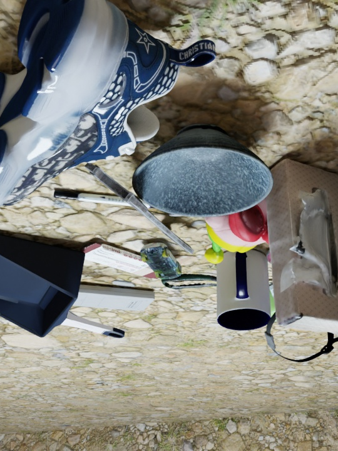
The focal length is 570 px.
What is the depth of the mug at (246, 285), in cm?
83.8
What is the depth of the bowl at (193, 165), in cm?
57.1
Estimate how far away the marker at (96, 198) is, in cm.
68.7
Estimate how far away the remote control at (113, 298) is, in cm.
99.4
